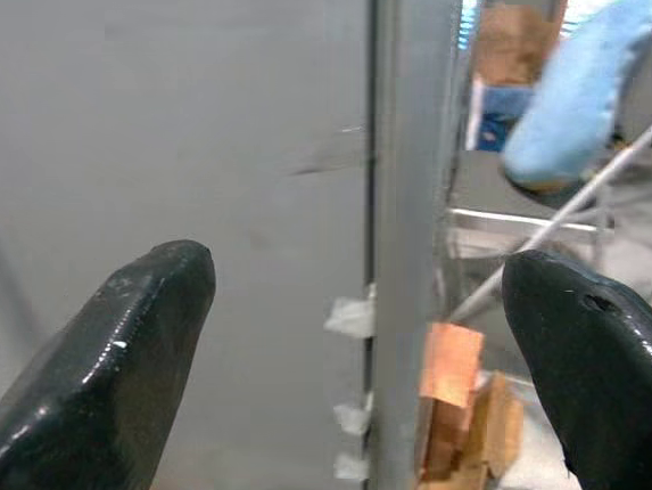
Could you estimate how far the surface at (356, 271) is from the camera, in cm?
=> Roughly 34.9 cm.
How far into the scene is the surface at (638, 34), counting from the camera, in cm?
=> Around 93.5 cm.
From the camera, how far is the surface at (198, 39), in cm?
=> Roughly 29.2 cm from the viewpoint.
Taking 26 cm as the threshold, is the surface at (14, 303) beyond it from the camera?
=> Yes.
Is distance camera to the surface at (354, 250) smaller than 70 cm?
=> Yes.
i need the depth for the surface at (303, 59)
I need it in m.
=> Around 0.275 m.
